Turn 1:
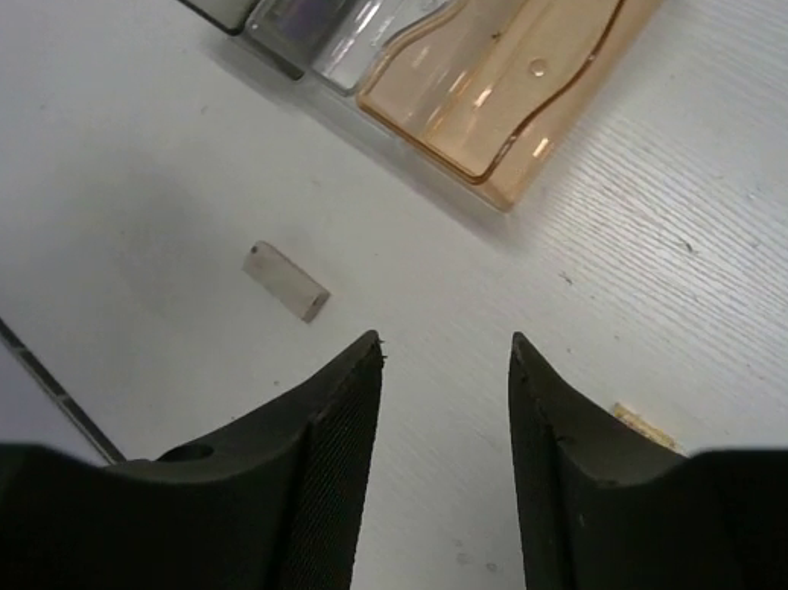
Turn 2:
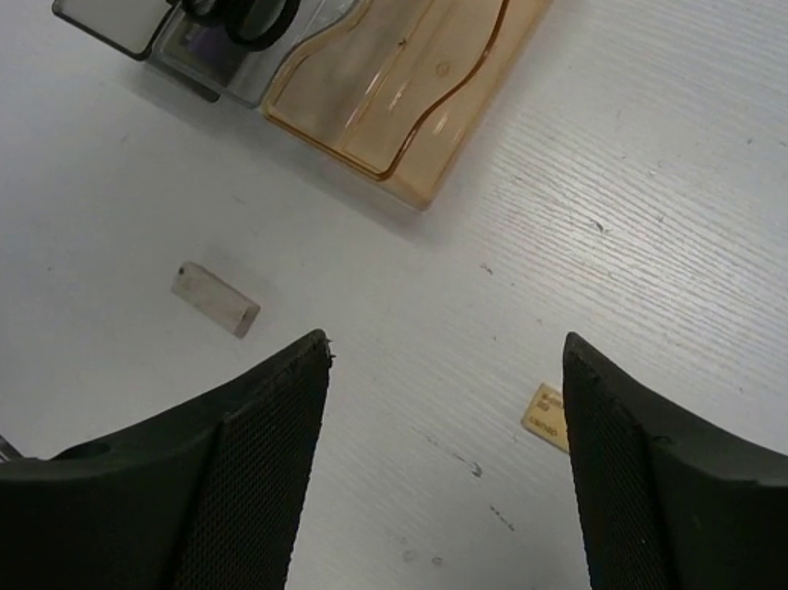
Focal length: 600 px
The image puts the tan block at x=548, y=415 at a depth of 29.4 centimeters.
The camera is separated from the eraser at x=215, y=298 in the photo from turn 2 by 34.3 centimeters.
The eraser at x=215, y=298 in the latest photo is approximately 2.3 centimeters in width.
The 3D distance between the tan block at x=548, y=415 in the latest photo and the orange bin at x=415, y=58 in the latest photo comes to 21.6 centimeters.
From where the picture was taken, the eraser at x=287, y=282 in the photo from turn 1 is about 34.2 centimeters away.
